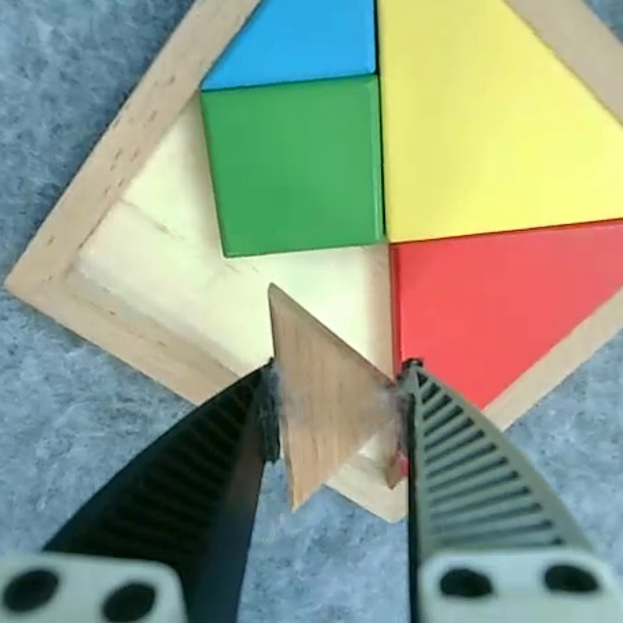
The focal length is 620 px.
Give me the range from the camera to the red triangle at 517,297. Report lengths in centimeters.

14 centimeters

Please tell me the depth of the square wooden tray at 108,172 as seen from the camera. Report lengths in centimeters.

13 centimeters

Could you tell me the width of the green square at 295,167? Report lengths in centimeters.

3 centimeters

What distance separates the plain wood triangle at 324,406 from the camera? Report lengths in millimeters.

120 millimeters

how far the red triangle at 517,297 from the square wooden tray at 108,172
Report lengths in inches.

4 inches

